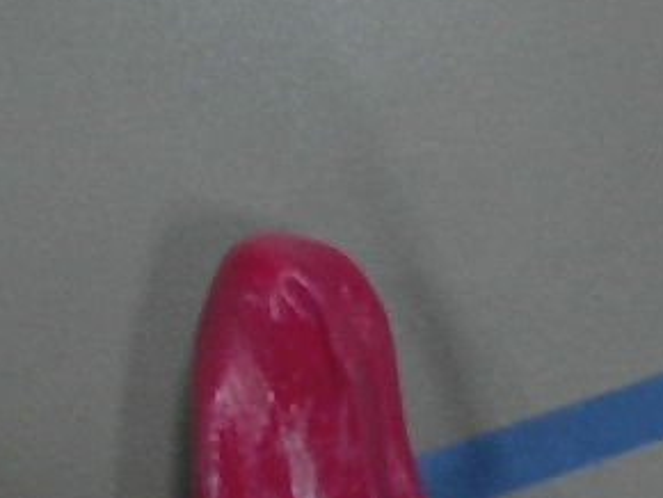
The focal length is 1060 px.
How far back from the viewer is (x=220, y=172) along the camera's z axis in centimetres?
16.8

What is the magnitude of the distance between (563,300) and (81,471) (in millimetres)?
80

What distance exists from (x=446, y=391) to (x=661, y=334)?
38 millimetres

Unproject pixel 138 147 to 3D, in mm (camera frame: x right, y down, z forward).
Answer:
(-30, -16, 166)

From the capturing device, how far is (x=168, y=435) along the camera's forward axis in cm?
16.0

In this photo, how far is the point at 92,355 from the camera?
16.0 cm

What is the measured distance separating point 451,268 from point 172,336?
4.6 centimetres

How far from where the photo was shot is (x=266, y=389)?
14.3cm

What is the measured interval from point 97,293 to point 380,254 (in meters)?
0.045

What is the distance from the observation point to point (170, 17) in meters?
0.170

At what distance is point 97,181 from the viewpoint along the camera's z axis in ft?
0.539

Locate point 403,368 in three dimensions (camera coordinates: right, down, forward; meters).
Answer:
(0.011, 0.019, 0.168)

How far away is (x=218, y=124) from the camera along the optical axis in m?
0.169

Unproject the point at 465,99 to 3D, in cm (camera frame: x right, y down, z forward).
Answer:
(2.2, -2.5, 17.7)

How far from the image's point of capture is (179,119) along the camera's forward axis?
168mm

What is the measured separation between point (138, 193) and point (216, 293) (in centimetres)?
2.4

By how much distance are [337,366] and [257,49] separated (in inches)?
2.27

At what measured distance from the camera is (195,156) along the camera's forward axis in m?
0.167
